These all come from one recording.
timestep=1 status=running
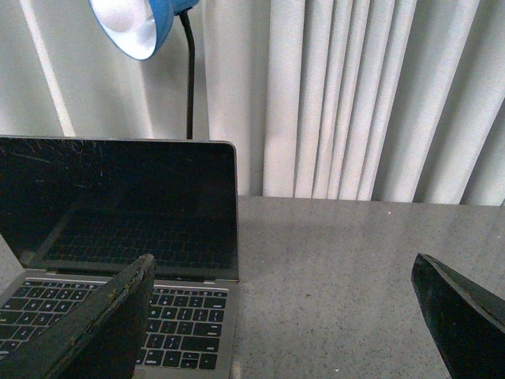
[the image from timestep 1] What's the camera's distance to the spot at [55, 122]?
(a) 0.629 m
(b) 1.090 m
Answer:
a
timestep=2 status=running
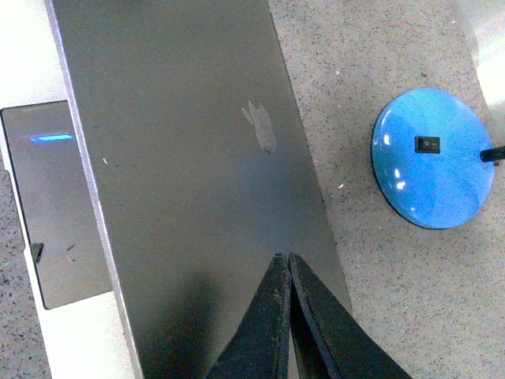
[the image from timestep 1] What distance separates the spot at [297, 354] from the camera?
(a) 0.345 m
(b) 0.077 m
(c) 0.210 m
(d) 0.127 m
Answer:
a
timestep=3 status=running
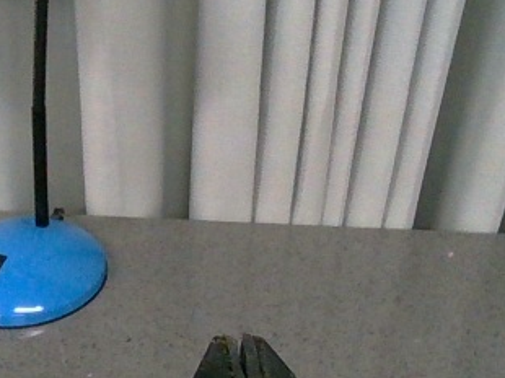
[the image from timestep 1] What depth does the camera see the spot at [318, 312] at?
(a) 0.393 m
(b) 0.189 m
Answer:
a
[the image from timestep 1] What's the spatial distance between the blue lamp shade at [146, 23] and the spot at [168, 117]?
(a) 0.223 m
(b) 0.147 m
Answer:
a
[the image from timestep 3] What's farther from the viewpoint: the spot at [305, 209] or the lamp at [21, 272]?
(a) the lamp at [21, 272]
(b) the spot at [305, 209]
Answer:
b
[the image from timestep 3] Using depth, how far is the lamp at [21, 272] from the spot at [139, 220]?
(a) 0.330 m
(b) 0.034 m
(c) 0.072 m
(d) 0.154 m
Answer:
d
